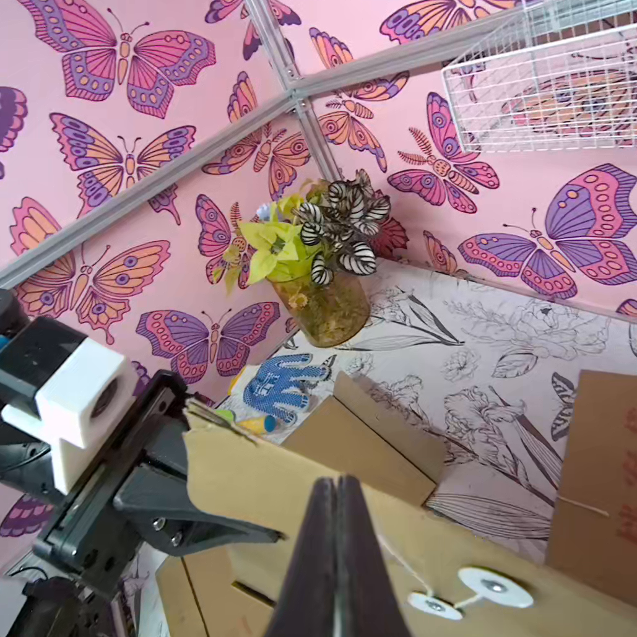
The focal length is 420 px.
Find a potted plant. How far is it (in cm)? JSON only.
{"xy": [309, 237], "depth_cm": 64.8}
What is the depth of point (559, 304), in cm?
66.5
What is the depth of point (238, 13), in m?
0.797
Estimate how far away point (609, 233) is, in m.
0.562
